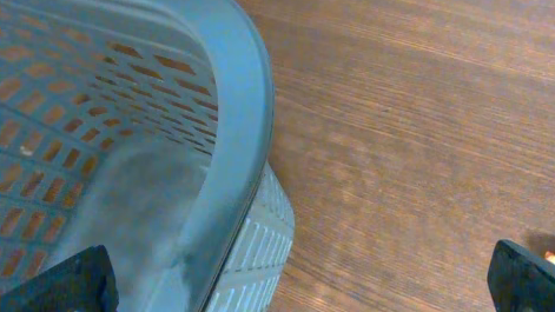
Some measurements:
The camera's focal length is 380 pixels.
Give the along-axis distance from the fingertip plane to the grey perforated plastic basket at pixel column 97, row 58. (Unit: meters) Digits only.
0.168
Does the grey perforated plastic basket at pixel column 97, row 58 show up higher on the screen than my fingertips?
yes
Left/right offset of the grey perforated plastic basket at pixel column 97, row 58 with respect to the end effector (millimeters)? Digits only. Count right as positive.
-133
